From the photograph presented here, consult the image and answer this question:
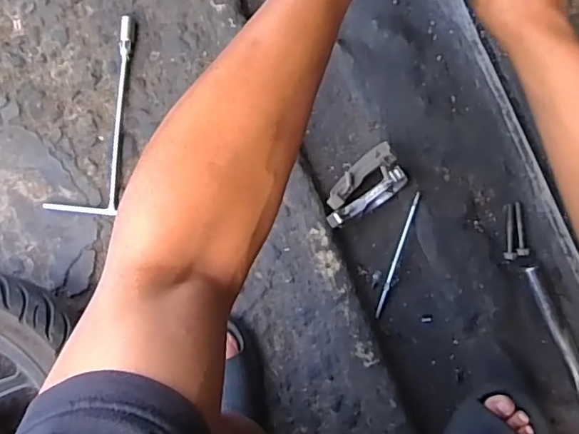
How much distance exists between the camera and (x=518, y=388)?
675 mm

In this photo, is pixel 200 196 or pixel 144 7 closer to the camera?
pixel 200 196

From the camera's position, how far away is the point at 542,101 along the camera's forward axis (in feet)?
1.228

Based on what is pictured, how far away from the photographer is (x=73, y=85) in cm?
77.5

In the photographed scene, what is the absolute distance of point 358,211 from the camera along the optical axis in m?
0.728

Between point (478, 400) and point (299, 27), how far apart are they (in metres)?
0.557

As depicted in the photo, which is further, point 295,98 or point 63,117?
point 63,117

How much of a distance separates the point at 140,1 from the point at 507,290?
66.3 centimetres

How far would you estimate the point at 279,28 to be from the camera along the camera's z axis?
1.073 ft

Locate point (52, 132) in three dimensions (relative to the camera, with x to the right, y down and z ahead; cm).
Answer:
(-34.6, -12.3, 77.2)

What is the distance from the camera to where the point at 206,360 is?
26.8 cm

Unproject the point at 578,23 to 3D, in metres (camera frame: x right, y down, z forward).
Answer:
(0.382, -0.255, 0.698)

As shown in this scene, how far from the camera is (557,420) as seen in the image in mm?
708

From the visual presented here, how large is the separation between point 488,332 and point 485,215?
158mm

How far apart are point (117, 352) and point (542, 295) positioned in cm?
60.6

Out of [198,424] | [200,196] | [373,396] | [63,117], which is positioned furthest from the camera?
[63,117]

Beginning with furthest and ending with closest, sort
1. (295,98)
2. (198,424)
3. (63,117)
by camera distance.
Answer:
(63,117) > (295,98) > (198,424)

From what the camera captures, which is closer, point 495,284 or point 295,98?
point 295,98

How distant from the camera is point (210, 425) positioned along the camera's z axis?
263mm

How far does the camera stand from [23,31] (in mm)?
784

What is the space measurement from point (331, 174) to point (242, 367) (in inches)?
11.58

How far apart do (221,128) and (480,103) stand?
0.538 metres

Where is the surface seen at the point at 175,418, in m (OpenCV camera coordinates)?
(-0.052, 0.091, 0.240)
